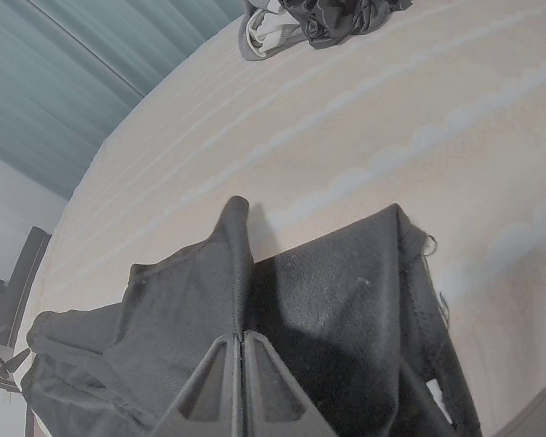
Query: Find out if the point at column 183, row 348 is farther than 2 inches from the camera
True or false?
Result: true
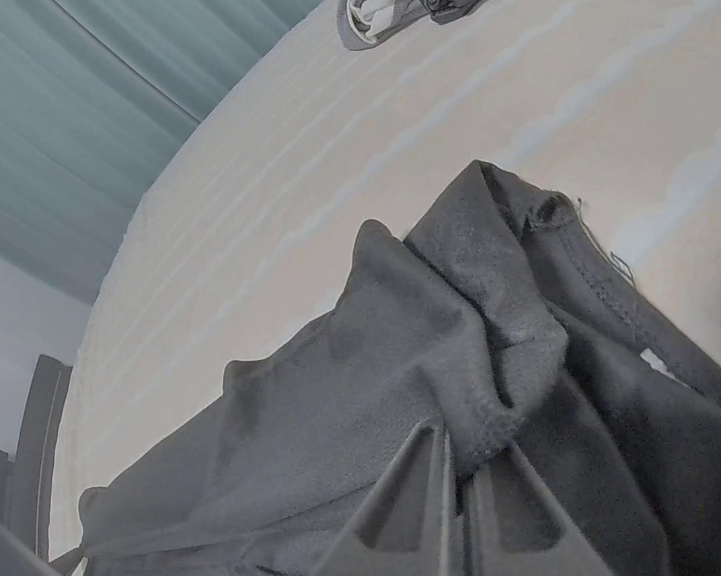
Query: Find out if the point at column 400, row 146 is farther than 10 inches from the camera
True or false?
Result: false
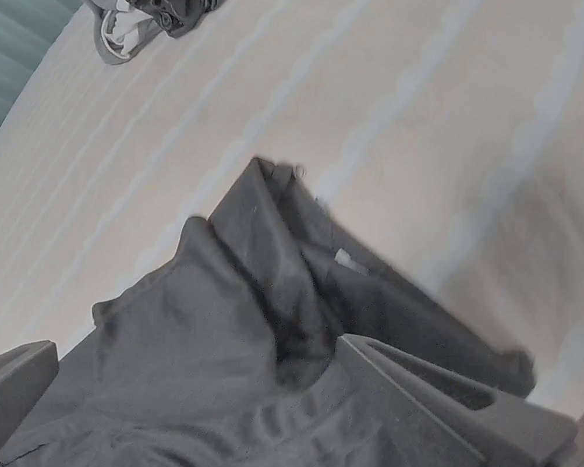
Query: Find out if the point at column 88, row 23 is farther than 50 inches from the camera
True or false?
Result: false
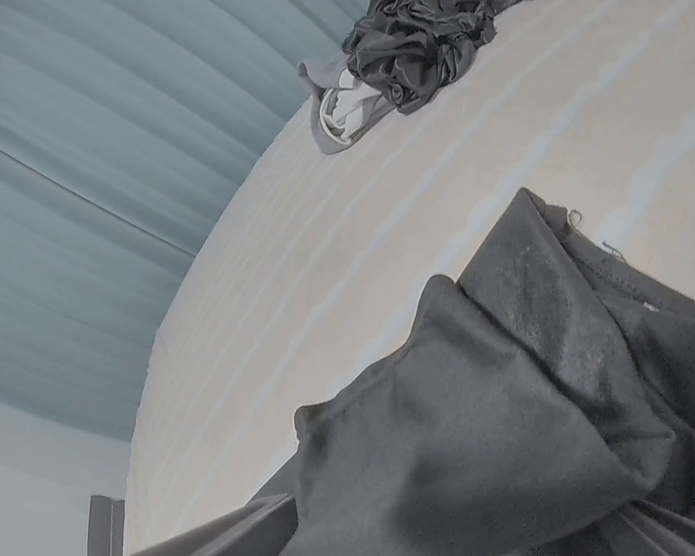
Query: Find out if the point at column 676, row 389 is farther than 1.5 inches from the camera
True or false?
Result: true
